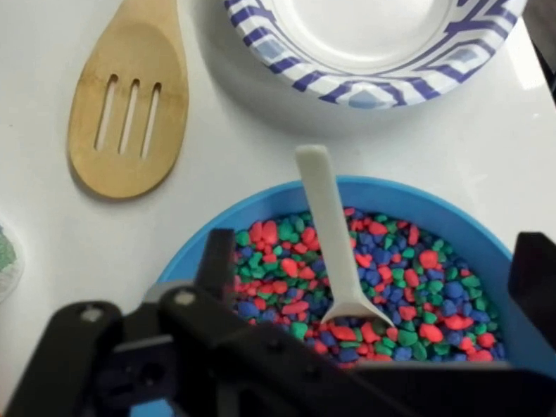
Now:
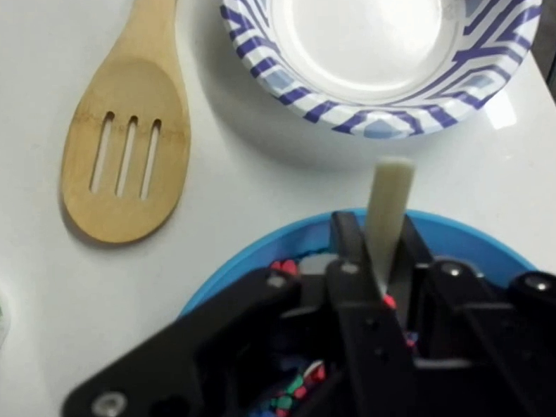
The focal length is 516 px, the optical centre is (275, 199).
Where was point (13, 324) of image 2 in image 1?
[26, 267]
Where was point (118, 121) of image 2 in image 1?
[121, 83]
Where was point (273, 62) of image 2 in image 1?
[265, 32]
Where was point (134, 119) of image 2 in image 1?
[136, 81]
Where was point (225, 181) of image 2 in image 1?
[220, 144]
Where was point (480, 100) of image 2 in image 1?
[463, 74]
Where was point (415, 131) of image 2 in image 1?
[398, 103]
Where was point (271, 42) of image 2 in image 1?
[266, 11]
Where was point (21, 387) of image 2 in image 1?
[34, 323]
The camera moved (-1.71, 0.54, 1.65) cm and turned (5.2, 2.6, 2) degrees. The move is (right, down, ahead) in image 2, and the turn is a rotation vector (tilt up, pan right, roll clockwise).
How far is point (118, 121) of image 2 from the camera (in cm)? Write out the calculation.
Match in image 1: (121, 83)
Lens distortion: small
Corrected for the turn = (121, 83) rotated by (-5.2, -2.6, -2) degrees = (95, 136)
Shift in x = 95 - 118 = -23 px
Pixels from centre = 95 - 275 = -180 px
Depth = (focal length * move right - pixels from centre * move ahead) / shift = (516 * (-1.71) - (-180) * 1.65) / (-23) = (-882.36 - (-297)) / (-23) = -585.36 / (-23) = 25.5 cm
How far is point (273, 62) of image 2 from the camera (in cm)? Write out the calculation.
Match in image 1: (265, 32)
Lens distortion: small
Corrected for the turn = (265, 32) rotated by (-5.2, -2.6, -2) degrees = (237, 83)
Shift in x = 237 - 273 = -36 px
Pixels from centre = 237 - 275 = -38 px
Depth = (focal length * move right - pixels from centre * move ahead) / shift = (516 * (-1.71) - (-38) * 1.65) / (-36) = (-882.36 - (-62.7)) / (-36) = -819.66 / (-36) = 22.8 cm
